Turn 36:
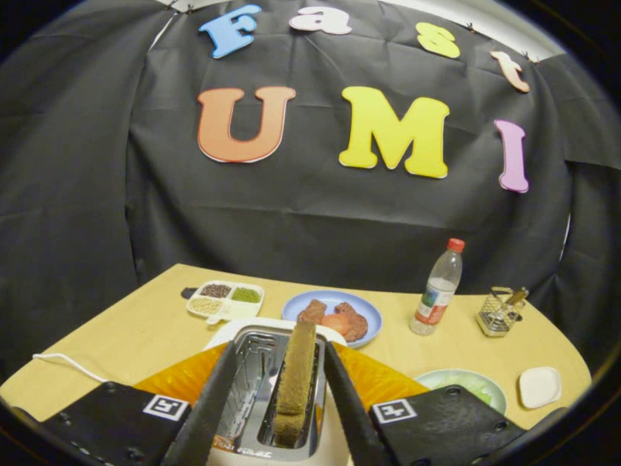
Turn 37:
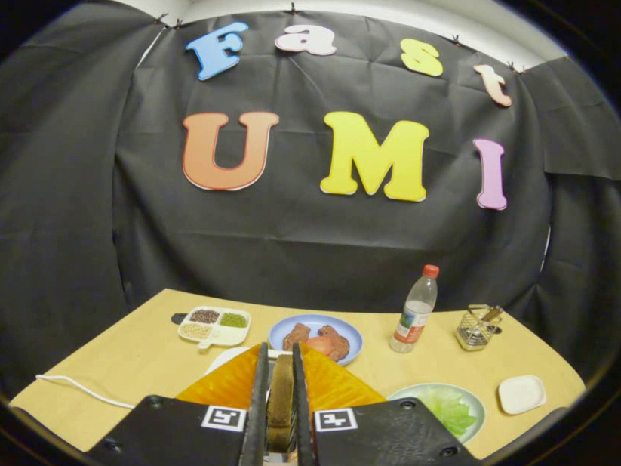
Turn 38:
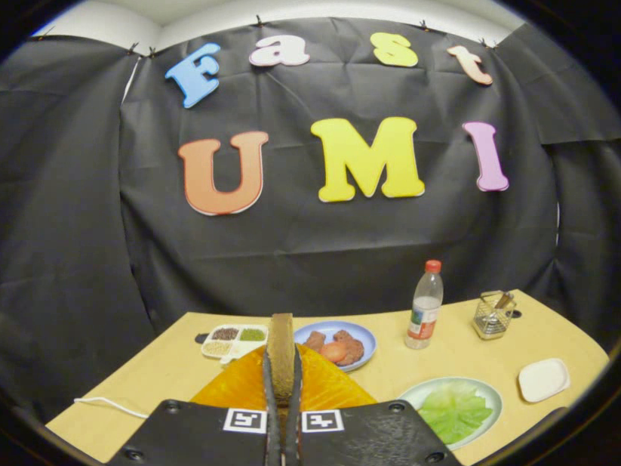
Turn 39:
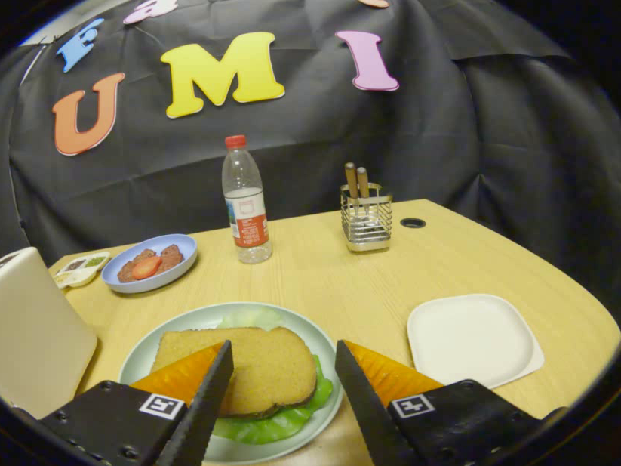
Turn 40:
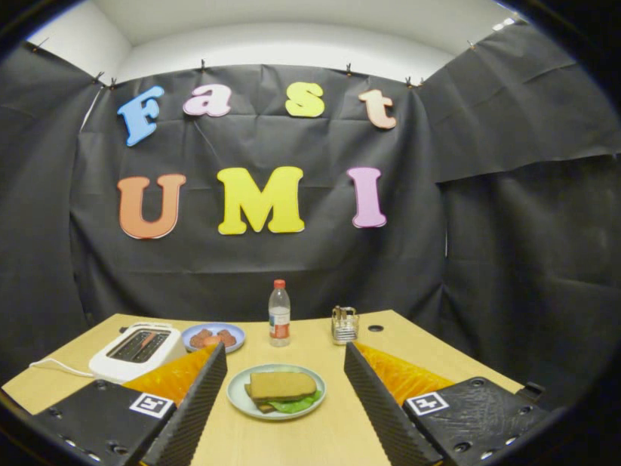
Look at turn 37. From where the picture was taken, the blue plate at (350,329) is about 0.533 m away.
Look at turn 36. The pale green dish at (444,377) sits 0.273 m from the camera.
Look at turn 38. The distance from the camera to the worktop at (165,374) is 0.367 m.
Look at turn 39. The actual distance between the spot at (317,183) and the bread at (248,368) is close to 0.663 m.
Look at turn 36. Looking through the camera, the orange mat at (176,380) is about 0.077 m away.
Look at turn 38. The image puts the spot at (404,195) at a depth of 0.765 m.
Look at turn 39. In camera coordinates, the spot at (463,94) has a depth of 0.639 m.
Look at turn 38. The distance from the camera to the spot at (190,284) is 0.765 m.
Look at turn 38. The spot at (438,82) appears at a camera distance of 0.690 m.
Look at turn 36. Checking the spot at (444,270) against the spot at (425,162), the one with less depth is the spot at (444,270).
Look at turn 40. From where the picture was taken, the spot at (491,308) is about 0.780 m away.
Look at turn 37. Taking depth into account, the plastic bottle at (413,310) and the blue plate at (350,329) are 0.165 m apart.
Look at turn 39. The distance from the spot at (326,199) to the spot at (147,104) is 0.682 m.
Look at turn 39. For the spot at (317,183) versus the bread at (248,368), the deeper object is the spot at (317,183).
